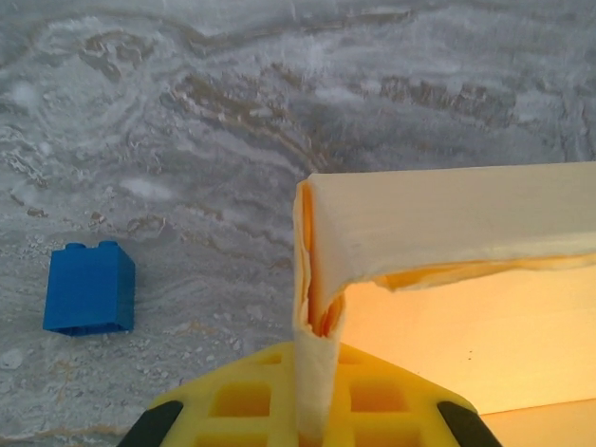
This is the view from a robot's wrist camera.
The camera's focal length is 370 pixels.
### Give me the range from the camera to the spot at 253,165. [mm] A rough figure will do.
255

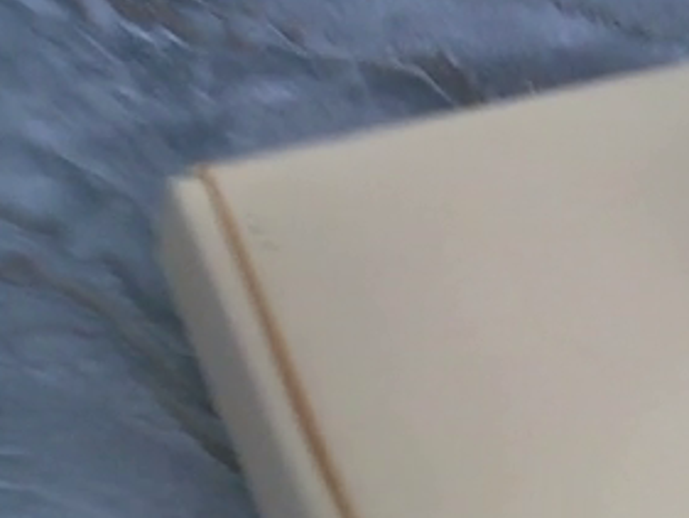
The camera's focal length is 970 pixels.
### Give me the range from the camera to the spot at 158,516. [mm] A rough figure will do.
195

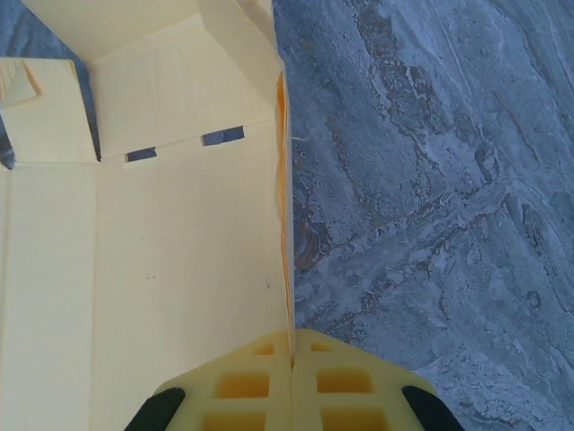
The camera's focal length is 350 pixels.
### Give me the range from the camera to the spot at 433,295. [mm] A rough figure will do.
227

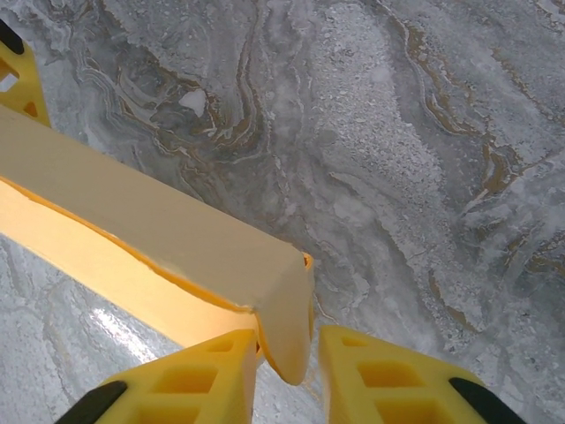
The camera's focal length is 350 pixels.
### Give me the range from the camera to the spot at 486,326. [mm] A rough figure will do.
183

